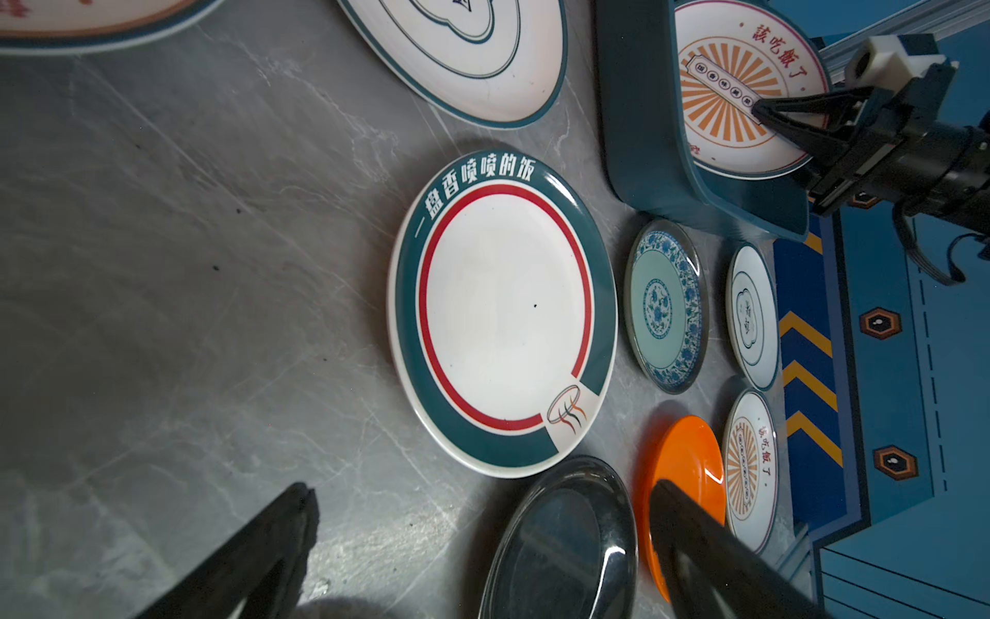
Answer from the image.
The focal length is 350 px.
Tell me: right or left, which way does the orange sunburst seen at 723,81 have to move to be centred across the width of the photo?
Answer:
left
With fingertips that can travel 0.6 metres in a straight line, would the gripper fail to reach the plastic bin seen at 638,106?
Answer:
no
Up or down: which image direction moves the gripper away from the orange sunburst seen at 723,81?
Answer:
down
